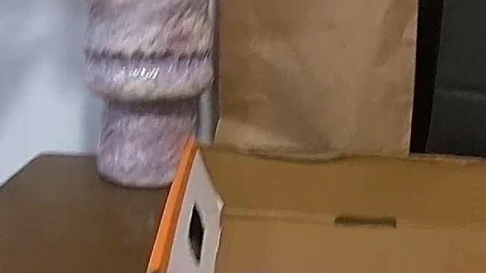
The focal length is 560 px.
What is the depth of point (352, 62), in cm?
54.8
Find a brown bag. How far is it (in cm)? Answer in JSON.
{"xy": [318, 14], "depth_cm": 54.2}
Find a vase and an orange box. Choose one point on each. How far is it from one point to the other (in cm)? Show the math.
Vase: pixel (147, 48), depth ≈ 50.2 cm
Orange box: pixel (456, 258), depth ≈ 46.4 cm
Gap across the image ≈ 33.5 cm
Depth gap = 50.2 - 46.4 = 3.8 cm
Straight-line distance = sqrt(gap across the image^2 + depth gap^2) = sqrt(33.5^2 + 3.8^2) = 33.7 cm
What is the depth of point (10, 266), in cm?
41.5
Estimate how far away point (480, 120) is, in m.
0.515
